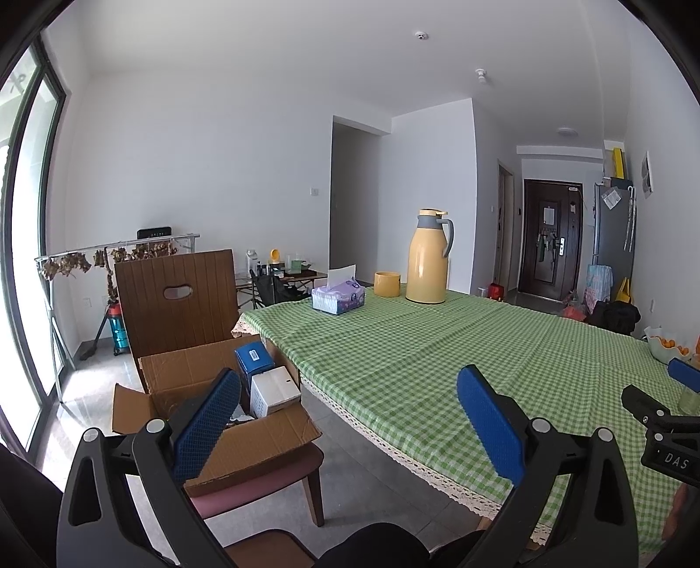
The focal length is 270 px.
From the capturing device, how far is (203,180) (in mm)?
2120

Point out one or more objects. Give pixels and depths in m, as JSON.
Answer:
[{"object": "chair", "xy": [271, 480], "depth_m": 0.442}]

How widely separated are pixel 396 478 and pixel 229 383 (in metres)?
1.136

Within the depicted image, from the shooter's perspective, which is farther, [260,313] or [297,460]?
[260,313]

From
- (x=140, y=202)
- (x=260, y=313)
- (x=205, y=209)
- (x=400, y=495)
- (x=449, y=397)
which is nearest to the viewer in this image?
(x=449, y=397)

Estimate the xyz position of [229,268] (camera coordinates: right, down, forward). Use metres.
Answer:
(-0.373, -0.081, 0.793)

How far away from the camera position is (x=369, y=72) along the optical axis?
2.164m

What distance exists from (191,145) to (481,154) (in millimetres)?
3239

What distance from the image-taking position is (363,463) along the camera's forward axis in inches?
40.04

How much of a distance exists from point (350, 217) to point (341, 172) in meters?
0.831

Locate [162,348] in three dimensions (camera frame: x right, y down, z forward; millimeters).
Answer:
(-538, 160, 640)

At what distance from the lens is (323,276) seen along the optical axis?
2770 millimetres

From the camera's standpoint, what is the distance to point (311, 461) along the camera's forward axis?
0.524 meters

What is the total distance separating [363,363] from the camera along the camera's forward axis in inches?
18.77

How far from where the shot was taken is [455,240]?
306.7cm

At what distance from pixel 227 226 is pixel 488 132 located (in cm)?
342.2

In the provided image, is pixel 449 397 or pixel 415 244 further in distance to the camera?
pixel 415 244

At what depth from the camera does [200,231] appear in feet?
7.297
